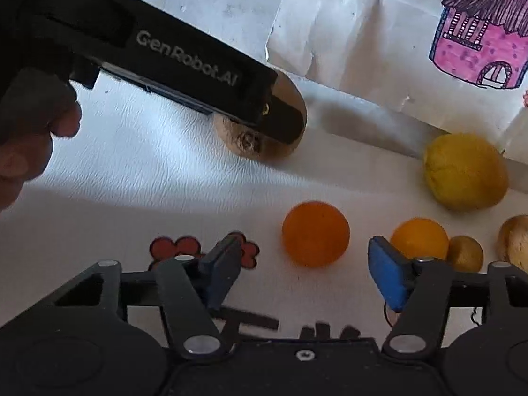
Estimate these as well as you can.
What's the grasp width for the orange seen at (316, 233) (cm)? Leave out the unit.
3.4
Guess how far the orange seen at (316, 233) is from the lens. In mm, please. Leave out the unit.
164
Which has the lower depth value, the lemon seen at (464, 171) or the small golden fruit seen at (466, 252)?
small golden fruit
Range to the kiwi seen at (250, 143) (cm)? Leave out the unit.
19.1
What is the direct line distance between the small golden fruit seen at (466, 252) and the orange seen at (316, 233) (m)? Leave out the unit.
0.089
